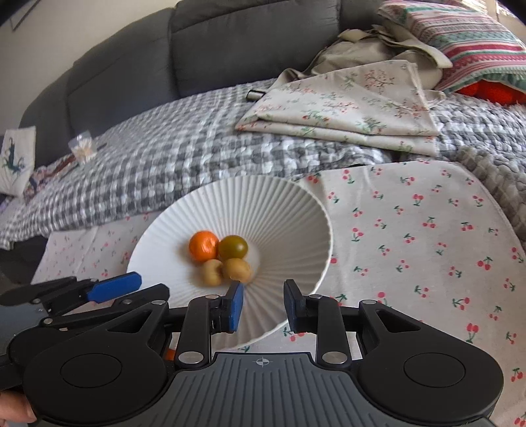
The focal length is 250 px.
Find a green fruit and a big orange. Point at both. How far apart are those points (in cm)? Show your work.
Green fruit: at (232, 246), depth: about 24.6 cm
Big orange: at (203, 242), depth: about 25.3 cm
Gap in the image plane: about 3.2 cm
Depth gap = 25.3 - 24.6 = 0.7 cm
Total distance = sqrt(gap in the image plane^2 + depth gap^2) = sqrt(3.2^2 + 0.7^2) = 3.3 cm
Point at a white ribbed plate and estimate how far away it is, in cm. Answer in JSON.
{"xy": [283, 223], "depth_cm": 25.3}
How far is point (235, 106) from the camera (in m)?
0.50
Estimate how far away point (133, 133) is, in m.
0.56
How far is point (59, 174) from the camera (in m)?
0.65
